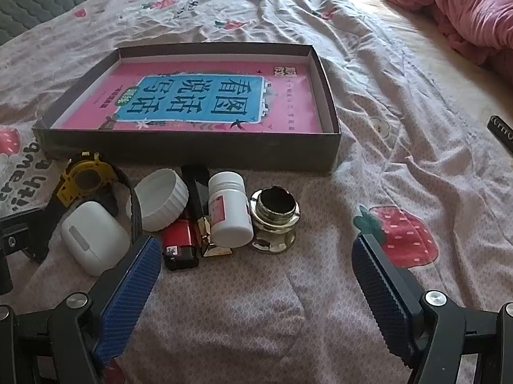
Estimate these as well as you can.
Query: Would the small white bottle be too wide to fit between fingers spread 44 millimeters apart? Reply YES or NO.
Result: NO
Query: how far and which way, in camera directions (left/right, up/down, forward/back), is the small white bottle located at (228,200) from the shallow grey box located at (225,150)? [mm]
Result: right: 8 millimeters, down: 34 millimeters, back: 57 millimeters
